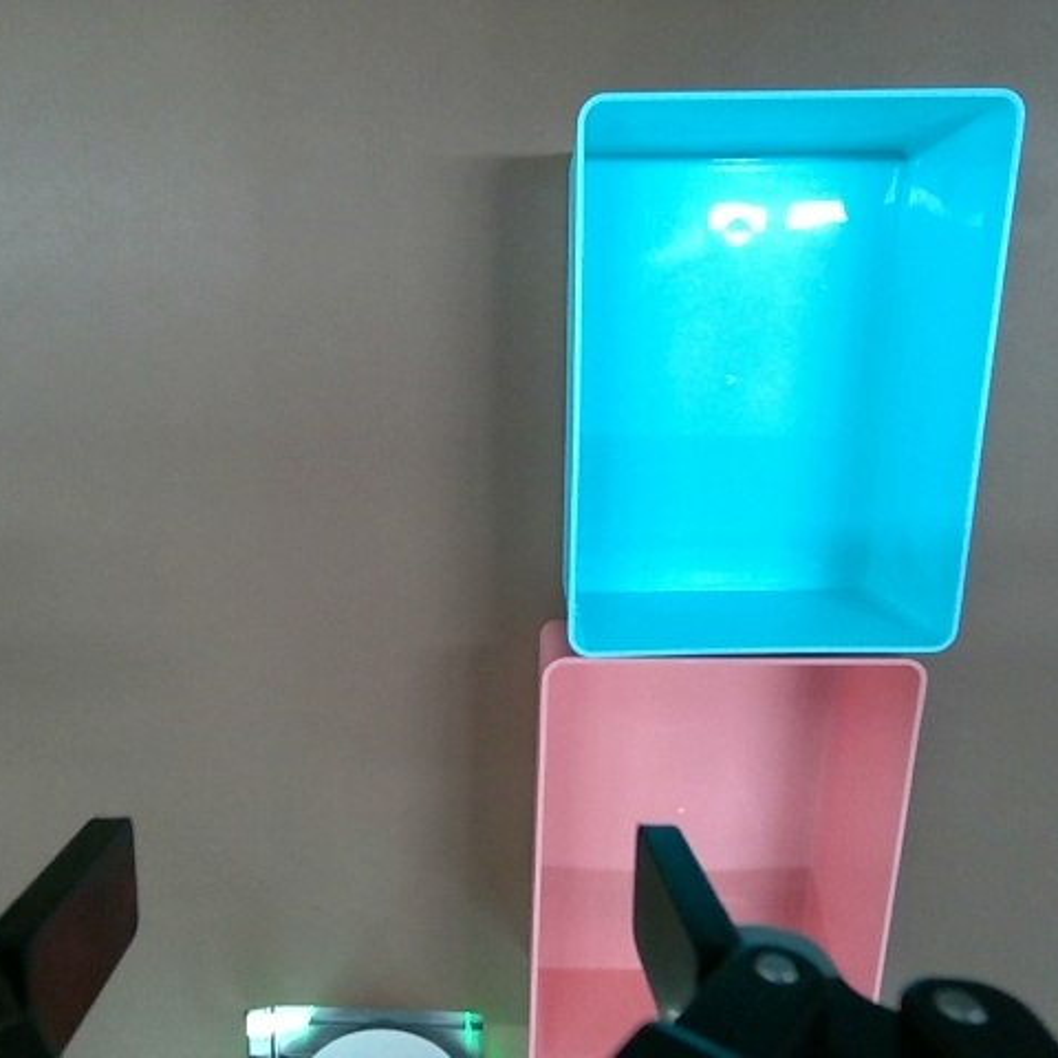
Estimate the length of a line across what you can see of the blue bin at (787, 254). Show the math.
Actual span ≈ 32.6 cm
Edges: (788, 650), (798, 92)
Apparent span = √((798 - 788)² + (650 - 92)²) = 558 px
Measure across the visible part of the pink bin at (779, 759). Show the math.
Actual span ≈ 25.4 cm
Edges: (537, 839), (898, 850)
Apparent span = √((898 - 537)² + (850 - 839)²) = 361 px
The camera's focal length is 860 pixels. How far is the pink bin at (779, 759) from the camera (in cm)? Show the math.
Depth = focal length × actual span / apparent span = 860 × 25.4 / 361 = 60.5 cm
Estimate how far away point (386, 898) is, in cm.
68.0
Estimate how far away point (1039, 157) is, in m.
0.55
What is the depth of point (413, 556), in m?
0.62
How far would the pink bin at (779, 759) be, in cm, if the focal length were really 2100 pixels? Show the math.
Depth = focal length × actual span / apparent span = 2100 × 25.4 / 361 = 147.8 cm
